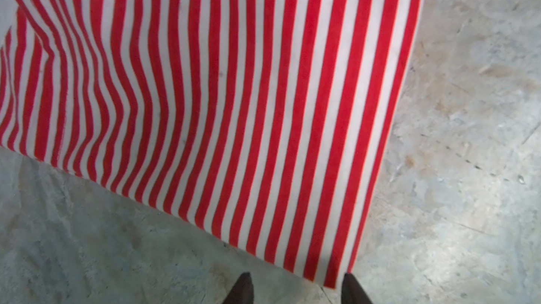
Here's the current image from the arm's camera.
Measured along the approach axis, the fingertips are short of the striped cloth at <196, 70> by 65 mm.
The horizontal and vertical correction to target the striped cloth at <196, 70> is 49 mm left and 60 mm up.
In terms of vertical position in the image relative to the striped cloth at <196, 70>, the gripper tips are further down.
